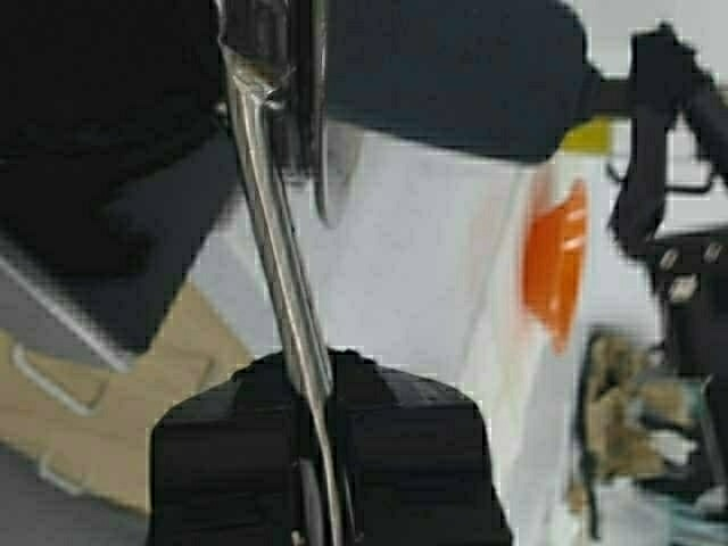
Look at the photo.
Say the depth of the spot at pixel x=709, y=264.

8.8 in or so.

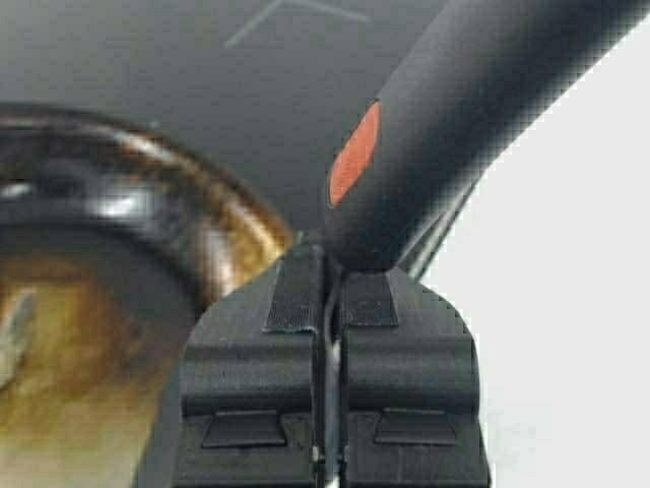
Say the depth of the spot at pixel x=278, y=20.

17.4 in or so.

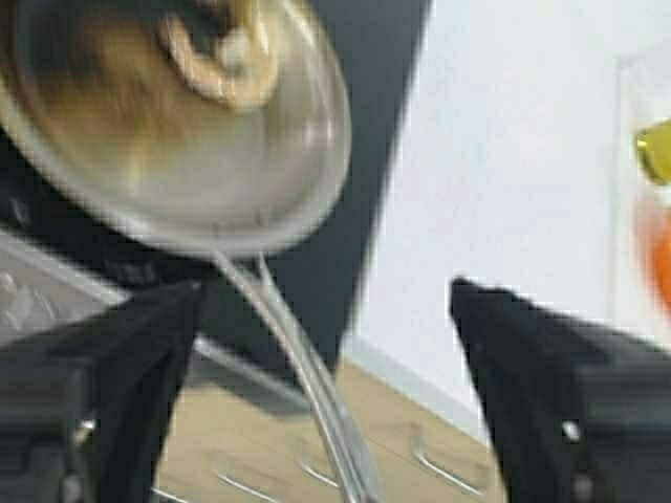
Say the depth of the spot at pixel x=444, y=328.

20.8 in or so.

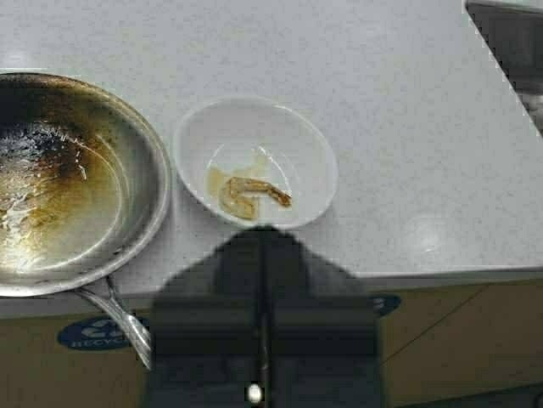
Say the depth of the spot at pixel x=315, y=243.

21.3 in or so.

